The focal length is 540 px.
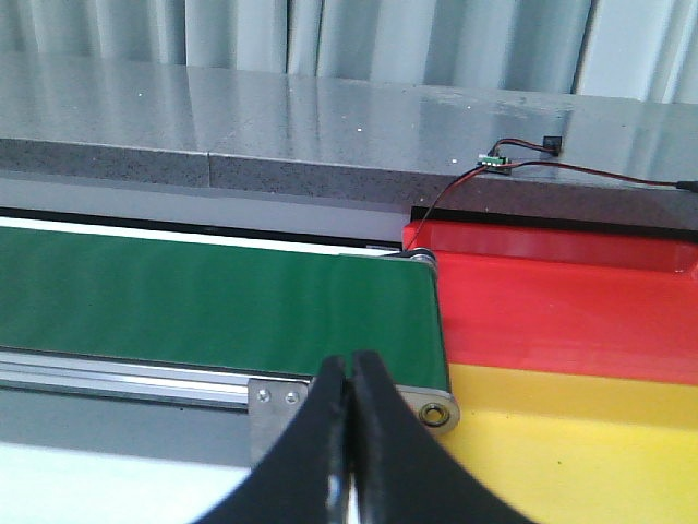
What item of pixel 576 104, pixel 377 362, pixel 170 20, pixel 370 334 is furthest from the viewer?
pixel 170 20

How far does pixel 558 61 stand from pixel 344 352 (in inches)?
40.04

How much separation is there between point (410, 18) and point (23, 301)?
38.20 inches

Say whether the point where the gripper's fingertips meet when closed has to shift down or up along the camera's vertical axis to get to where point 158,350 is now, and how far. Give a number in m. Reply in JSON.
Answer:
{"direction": "down", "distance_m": 0.025}

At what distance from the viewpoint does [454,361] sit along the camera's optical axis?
37.5 cm

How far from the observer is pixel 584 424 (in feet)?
1.205

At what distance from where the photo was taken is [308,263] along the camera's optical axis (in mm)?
410

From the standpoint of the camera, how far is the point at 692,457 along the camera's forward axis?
13.52 inches

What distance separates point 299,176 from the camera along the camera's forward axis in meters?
0.570

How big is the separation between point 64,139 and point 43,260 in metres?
0.249

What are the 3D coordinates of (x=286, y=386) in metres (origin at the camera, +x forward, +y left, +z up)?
(0.291, 0.032, -0.074)

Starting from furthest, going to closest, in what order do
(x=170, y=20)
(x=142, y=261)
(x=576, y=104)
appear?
1. (x=170, y=20)
2. (x=576, y=104)
3. (x=142, y=261)

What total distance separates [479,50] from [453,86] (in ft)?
0.333

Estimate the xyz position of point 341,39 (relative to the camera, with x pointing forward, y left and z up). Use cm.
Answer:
(112.0, 0.8, 43.4)

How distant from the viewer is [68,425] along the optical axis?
0.344 m

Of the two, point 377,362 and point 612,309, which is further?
point 612,309

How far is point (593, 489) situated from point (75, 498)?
0.295 meters

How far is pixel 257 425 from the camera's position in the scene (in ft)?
0.988

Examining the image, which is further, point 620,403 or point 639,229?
point 639,229

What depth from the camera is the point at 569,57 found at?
1107mm

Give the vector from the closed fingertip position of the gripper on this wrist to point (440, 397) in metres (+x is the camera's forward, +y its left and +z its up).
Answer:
(0.169, -0.047, -0.047)

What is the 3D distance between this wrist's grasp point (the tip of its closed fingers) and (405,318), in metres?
0.236

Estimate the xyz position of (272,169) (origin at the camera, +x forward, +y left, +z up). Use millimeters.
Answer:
(570, 78, 84)

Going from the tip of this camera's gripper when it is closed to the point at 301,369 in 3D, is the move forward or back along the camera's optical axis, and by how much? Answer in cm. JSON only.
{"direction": "forward", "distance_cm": 18.1}

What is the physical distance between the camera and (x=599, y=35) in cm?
106.5

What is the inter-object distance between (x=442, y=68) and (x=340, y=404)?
45.87 inches

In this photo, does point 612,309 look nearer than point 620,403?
No
